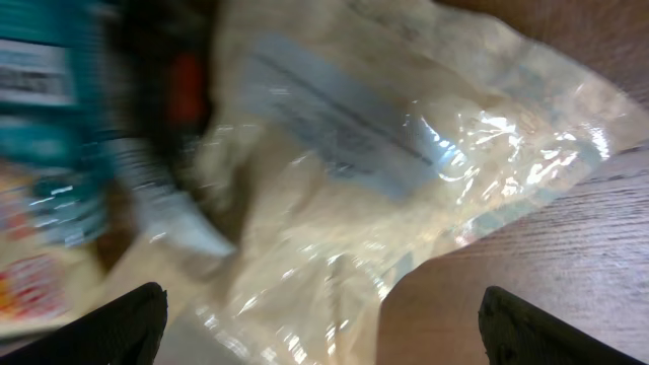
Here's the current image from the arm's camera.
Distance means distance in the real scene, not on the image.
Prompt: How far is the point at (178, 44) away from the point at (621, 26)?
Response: 6.6 inches

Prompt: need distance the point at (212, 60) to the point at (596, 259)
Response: 7.4 inches

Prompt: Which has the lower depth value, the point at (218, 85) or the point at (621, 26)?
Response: the point at (621, 26)

